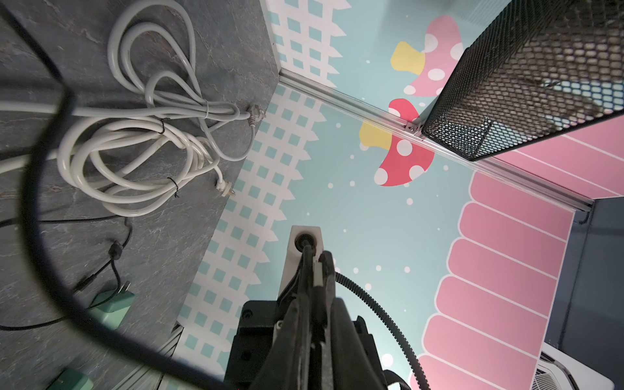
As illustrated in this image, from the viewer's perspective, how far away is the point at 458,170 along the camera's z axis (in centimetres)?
65.0

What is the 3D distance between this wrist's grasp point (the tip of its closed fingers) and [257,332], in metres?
0.10

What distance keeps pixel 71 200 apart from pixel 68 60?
12.0 centimetres

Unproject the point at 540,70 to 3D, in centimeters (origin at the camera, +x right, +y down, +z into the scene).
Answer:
(17.4, -8.6, 16.7)

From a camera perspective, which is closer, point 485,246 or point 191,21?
point 191,21

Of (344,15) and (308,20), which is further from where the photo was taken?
(308,20)

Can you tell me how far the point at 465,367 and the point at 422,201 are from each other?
426 mm

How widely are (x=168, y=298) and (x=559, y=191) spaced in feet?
3.42

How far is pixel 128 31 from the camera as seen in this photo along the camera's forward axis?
7.90 inches

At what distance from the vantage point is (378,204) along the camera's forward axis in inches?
25.08

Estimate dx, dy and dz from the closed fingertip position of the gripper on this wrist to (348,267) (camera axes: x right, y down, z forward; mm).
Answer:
(96, 156, 520)

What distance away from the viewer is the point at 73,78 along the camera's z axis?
0.18 metres

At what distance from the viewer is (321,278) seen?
0.12 metres

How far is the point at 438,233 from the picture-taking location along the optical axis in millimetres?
626

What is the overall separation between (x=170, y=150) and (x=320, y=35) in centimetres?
37.7

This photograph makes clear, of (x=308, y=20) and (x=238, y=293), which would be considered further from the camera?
(x=238, y=293)

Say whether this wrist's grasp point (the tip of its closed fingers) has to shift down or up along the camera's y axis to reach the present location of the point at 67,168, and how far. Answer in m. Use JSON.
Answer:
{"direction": "up", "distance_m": 0.067}

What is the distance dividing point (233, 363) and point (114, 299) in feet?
0.82

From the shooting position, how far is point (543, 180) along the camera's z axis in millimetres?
616

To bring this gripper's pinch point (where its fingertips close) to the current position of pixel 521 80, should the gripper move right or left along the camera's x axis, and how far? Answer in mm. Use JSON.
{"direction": "right", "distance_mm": 173}

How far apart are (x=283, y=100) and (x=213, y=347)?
695 mm

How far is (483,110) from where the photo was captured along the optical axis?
0.23m

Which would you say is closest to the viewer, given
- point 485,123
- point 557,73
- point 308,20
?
point 557,73

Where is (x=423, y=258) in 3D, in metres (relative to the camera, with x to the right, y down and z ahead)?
(0.308, 0.183, 0.617)

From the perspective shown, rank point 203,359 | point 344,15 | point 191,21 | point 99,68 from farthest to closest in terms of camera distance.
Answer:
point 203,359 > point 344,15 > point 191,21 > point 99,68

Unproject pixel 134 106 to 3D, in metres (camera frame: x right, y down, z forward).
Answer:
(-0.197, -0.085, 0.237)

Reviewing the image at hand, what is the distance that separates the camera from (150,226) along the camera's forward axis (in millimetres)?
333
